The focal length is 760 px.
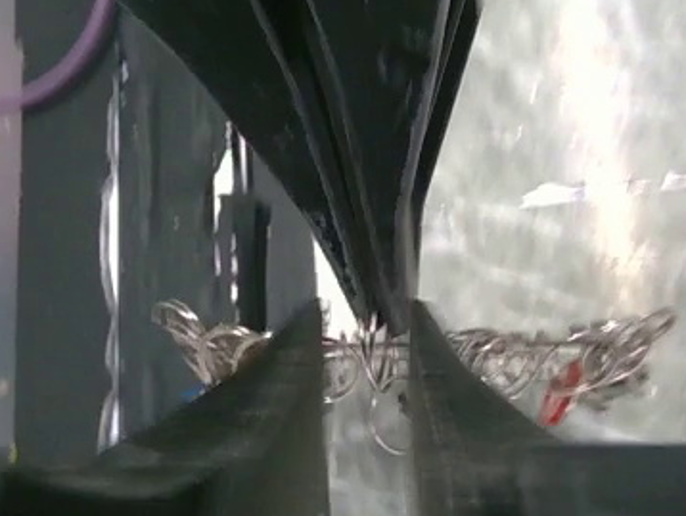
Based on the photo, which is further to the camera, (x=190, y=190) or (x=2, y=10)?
(x=2, y=10)

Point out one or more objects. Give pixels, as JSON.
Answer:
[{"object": "keyring", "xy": [510, 342]}]

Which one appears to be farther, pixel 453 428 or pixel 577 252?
pixel 577 252

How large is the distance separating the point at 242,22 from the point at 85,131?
0.327m

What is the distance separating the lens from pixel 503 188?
354mm

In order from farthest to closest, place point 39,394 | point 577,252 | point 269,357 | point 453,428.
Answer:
point 39,394, point 577,252, point 269,357, point 453,428

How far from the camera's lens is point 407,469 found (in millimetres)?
337

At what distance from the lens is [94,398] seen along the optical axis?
372 millimetres

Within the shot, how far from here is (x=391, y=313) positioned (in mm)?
165

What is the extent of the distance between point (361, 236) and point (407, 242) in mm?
10

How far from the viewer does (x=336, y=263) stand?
155 mm

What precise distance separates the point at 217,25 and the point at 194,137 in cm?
29.5

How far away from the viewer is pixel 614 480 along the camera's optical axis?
33mm

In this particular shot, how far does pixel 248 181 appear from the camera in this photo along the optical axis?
1.261 feet

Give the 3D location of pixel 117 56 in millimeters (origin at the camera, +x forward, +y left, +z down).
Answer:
(412, 122, -110)

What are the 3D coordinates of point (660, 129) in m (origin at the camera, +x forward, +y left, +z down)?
(0.343, -0.149, -0.060)

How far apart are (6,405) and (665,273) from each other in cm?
32.0

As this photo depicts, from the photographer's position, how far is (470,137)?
363 millimetres
